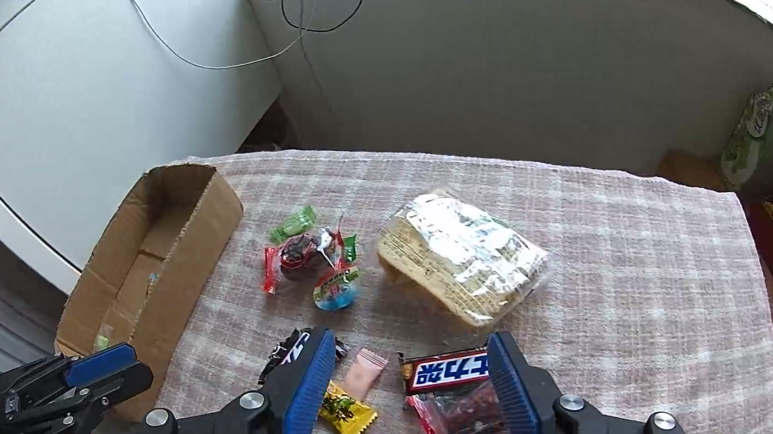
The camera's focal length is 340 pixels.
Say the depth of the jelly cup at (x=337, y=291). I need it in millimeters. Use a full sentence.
The jelly cup at (x=337, y=291) appears at a camera distance of 246 millimeters.
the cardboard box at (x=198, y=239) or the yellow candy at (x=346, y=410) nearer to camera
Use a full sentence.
Between the cardboard box at (x=198, y=239) and the yellow candy at (x=346, y=410), the one that comes first in depth is the yellow candy.
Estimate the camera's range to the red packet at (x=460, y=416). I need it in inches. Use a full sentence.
From where the picture was taken, the red packet at (x=460, y=416) is about 6.9 inches away.
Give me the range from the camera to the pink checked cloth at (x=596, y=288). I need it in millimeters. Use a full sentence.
The pink checked cloth at (x=596, y=288) appears at a camera distance of 235 millimeters.
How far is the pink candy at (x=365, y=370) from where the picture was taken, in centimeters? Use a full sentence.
Measured from the camera, the pink candy at (x=365, y=370) is 22.8 centimeters away.
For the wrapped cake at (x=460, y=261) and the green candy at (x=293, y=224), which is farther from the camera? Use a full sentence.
From the camera's viewpoint, the farther of the wrapped cake at (x=460, y=261) and the green candy at (x=293, y=224) is the green candy.
